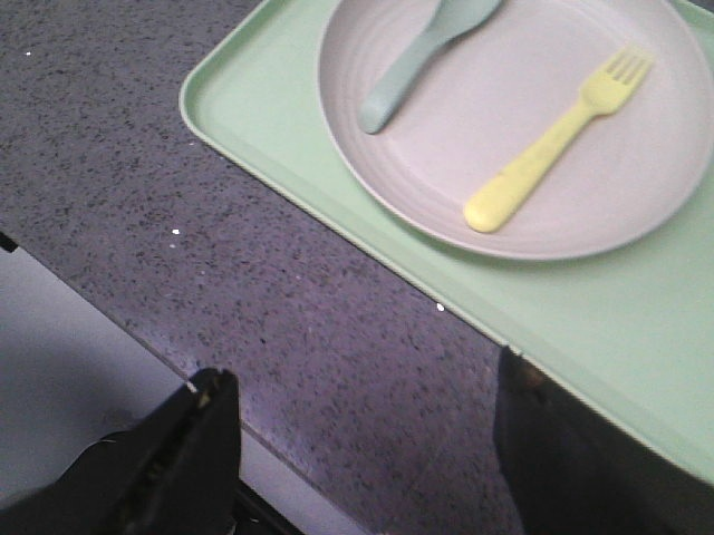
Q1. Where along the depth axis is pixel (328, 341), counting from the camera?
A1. 29.2 centimeters

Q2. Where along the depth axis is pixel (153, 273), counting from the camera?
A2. 30.6 centimeters

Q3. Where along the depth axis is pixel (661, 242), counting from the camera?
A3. 30.8 centimeters

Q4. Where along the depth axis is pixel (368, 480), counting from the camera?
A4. 26.7 centimeters

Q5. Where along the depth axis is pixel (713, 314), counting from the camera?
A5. 29.2 centimeters

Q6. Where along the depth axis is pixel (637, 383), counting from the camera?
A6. 28.0 centimeters

